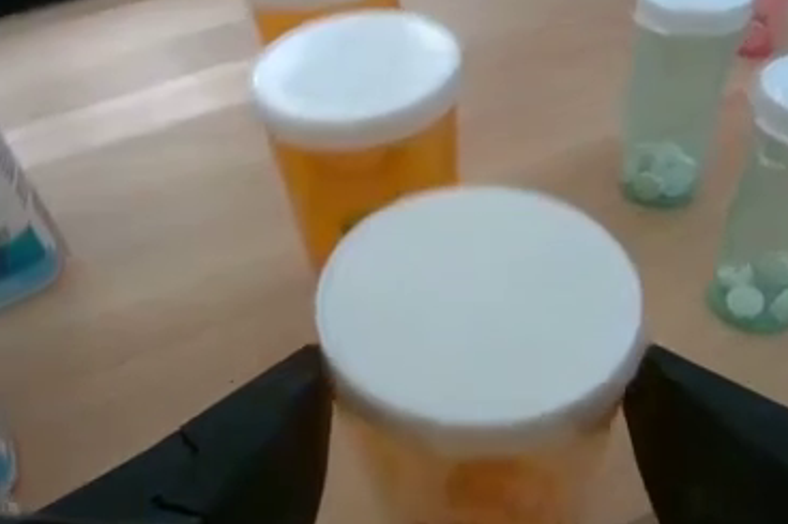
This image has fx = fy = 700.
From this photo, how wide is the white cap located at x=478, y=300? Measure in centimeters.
around 4.5 centimeters
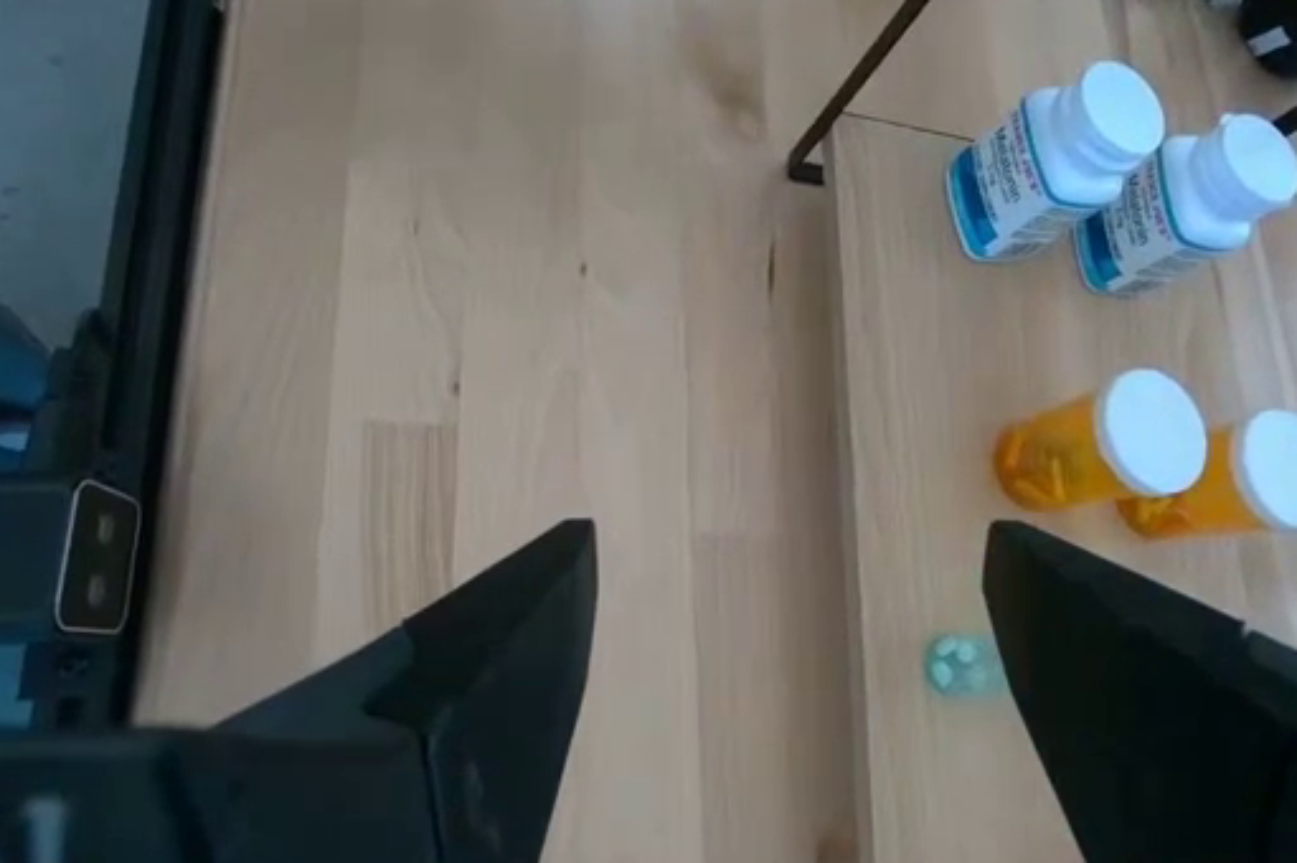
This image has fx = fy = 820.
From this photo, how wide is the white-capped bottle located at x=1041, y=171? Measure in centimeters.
around 5.0 centimeters
